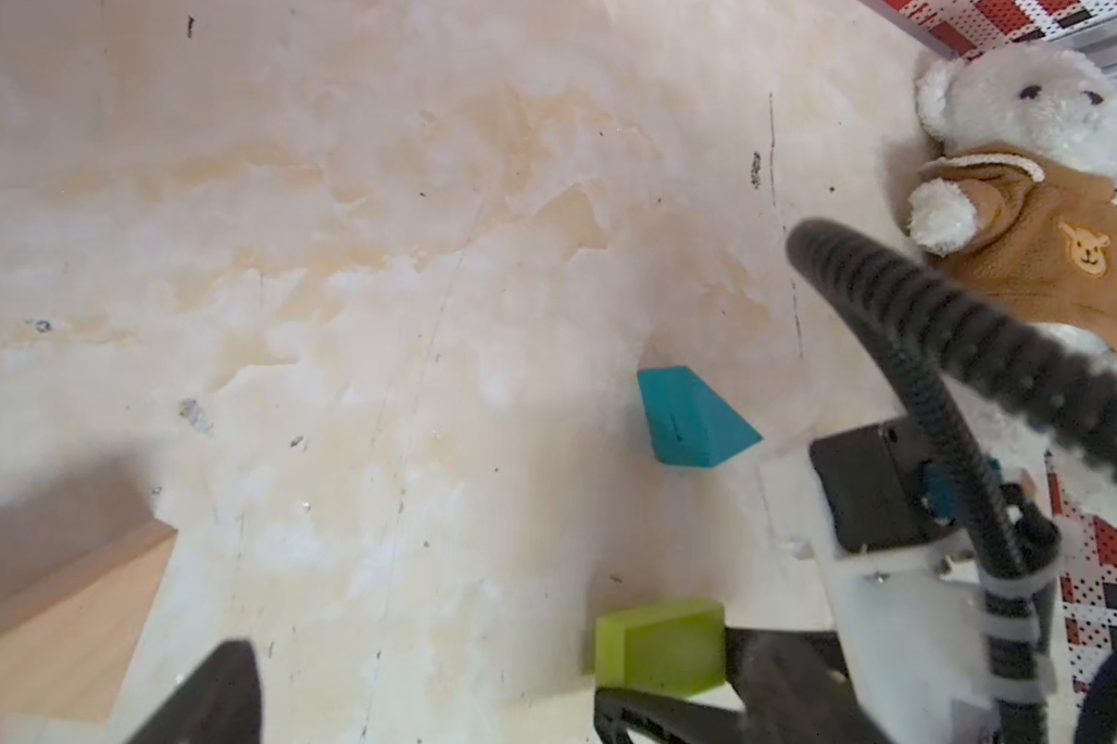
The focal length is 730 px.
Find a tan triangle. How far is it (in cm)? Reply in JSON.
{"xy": [39, 656], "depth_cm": 15.9}
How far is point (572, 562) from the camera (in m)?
0.288
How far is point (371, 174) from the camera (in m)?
0.261
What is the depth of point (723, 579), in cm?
33.9
